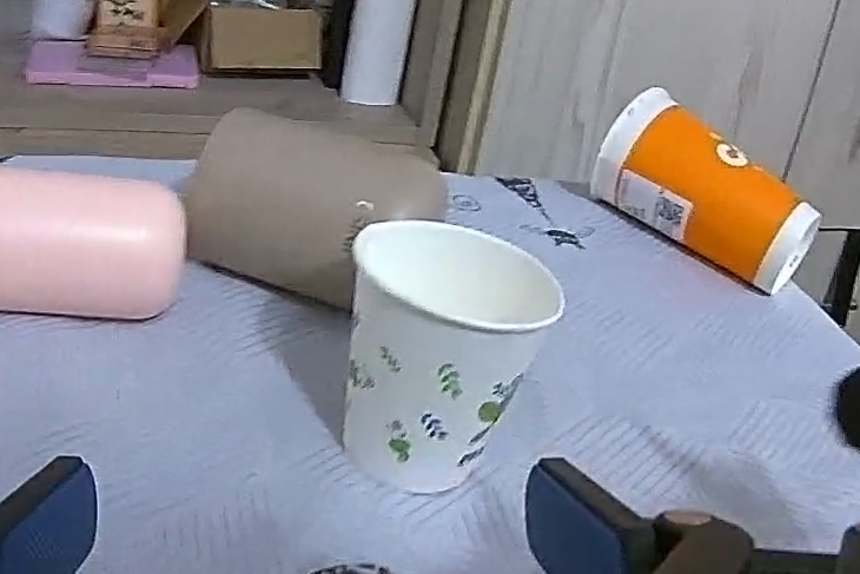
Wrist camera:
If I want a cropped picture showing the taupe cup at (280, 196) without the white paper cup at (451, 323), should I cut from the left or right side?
right
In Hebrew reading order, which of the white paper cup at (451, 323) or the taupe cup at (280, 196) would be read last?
the taupe cup
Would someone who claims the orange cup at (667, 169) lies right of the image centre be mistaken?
no
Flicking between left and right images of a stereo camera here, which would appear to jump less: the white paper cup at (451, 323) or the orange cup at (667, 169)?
the orange cup
